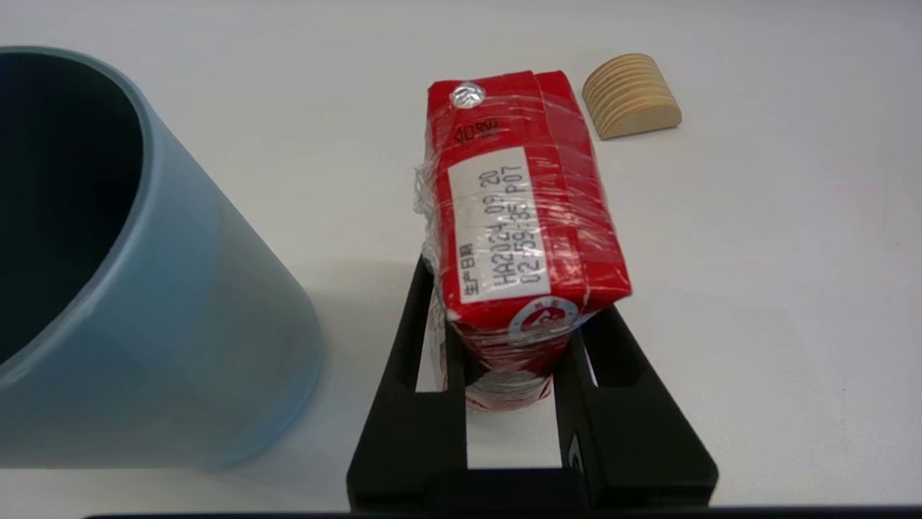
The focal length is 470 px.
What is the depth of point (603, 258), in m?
0.071
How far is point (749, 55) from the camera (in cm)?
23.6
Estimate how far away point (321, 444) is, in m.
0.155
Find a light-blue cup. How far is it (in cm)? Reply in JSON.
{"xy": [145, 288], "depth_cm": 7.3}
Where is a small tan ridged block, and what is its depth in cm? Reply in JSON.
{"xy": [633, 97], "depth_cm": 20.1}
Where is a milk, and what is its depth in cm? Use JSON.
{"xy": [522, 217], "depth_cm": 7.3}
